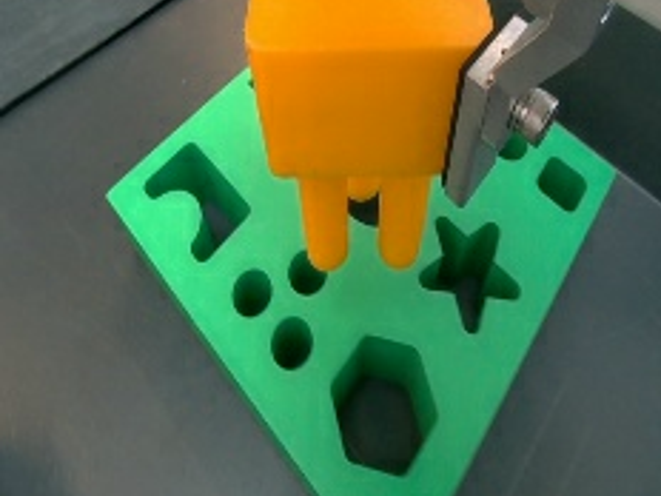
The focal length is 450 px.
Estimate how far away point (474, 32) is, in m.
0.110
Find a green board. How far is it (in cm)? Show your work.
Location: (434, 349)
Endpoints: (134, 171), (517, 367)
Span in pixels = √((517 − 134)² + (367 − 171)²) = 430 px
Real span ≈ 23.8 cm
Depth = focal length × real span ÷ span in pixels = 450 × 23.8 ÷ 430 = 24.9 cm
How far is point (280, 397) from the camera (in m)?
0.218
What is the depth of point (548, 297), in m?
0.245
